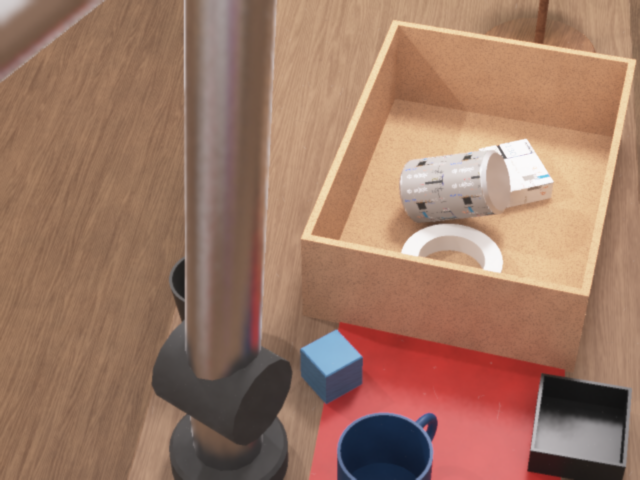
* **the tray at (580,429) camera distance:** 136 centimeters.
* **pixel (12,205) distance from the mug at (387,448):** 146 centimeters.
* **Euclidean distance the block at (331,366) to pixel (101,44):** 175 centimeters.
